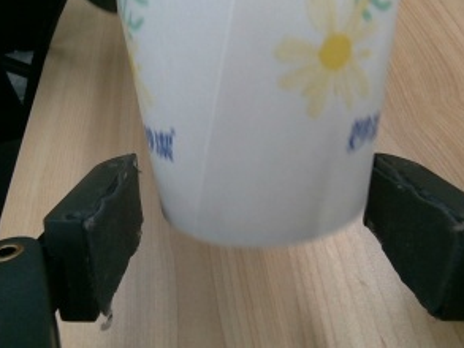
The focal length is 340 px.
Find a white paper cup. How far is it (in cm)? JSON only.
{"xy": [260, 43], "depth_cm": 6.6}
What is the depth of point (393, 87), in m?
0.229
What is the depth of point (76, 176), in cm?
23.5
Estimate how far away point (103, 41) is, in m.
0.322
